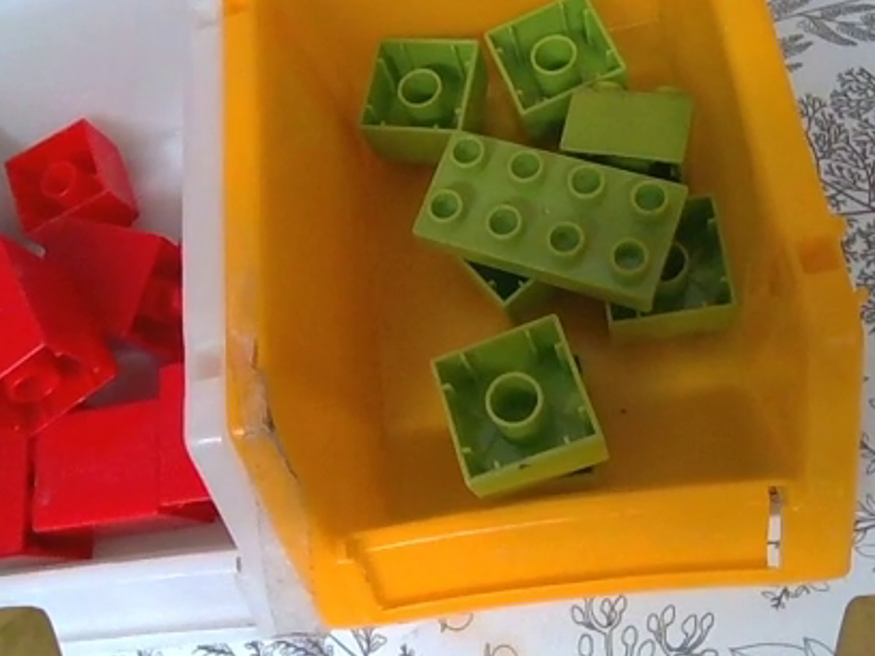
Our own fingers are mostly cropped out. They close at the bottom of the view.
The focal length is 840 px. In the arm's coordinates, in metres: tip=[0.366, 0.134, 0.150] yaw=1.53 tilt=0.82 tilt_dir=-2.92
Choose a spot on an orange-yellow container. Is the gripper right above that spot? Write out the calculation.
Orange-yellow container: at (562, 540)
Going straight down, the gripper lands at: (583, 632)
Error right in the picture: about 0.001 m
Error up in the picture: about 0.020 m
Picture right, in the arm's axes = (cos(yaw), sin(yaw)) = (cos(1.53), sin(1.53)) = (0.041, 0.999)
Picture up, in the arm's axes = (-sin(yaw), cos(yaw)) = (-0.999, 0.041)
Move = error right * picture right + error up * picture up = 0.001 * (0.041, 0.999) + 0.020 * (-0.999, 0.041) = (-0.020, 0.002) m
Goal = tip + move = (0.366, 0.134) + (-0.020, 0.002) = (0.346, 0.136) m
Distance to move = sqrt((-0.020)^2 + 0.002^2) = 0.02010 m
Lined up (within 0.02 m)? 0.02010 >= 0.02, so no
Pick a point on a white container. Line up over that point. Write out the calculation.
White container: at (26, 46)
Going straight down, the gripper lands at: (583, 632)
Error right in the picture: about -0.142 m
Error up in the picture: about 0.162 m
Picture right, in the arm's axes = (cos(yaw), sin(yaw)) = (cos(1.53), sin(1.53)) = (0.041, 0.999)
Picture up, in the arm's axes = (-sin(yaw), cos(yaw)) = (-0.999, 0.041)
Move = error right * picture right + error up * picture up = -0.142 * (0.041, 0.999) + 0.162 * (-0.999, 0.041) = (-0.168, -0.135) m
Goal = tip + move = (0.366, 0.134) + (-0.168, -0.135) = (0.198, -0.001) m
Distance to move = sqrt((-0.168)^2 + (-0.135)^2) = 0.216 m
Lined up before the move (within 0.02 m)? 0.216 >= 0.02, so no
